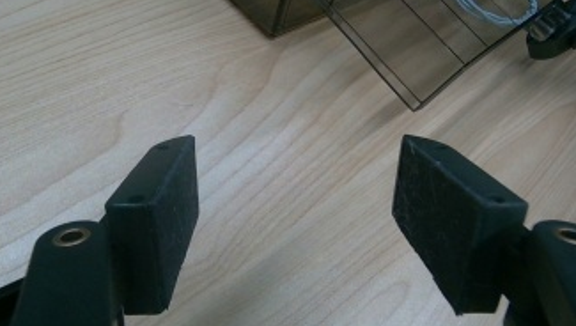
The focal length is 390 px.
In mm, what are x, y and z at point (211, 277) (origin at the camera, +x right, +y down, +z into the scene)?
(-28, 42, 139)

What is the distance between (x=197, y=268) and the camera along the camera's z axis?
13.9cm

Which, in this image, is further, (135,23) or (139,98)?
(135,23)

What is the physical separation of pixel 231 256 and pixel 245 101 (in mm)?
78

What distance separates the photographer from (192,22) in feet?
0.679

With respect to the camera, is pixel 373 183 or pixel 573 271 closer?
pixel 573 271

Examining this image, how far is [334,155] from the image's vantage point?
7.22 inches

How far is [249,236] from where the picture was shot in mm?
151

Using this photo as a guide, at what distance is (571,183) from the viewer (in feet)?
0.705

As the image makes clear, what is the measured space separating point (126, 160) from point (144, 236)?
9.1 centimetres

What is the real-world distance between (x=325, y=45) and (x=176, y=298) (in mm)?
160

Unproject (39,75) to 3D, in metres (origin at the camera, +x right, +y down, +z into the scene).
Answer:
(-0.110, -0.039, 0.165)

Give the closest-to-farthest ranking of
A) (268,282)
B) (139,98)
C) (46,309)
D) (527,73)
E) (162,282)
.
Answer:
(46,309)
(162,282)
(268,282)
(139,98)
(527,73)

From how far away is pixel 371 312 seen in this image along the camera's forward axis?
147mm

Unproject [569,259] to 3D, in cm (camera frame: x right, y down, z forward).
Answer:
(4.7, 1.6, 6.5)

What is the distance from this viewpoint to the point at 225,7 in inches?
8.66

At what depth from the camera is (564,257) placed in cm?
6.6

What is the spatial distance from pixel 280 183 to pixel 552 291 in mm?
115

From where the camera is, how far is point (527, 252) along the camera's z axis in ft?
0.241

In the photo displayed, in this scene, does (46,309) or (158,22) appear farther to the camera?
(158,22)

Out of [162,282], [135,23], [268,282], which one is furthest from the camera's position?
[135,23]

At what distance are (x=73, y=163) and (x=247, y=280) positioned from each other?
3.24 inches
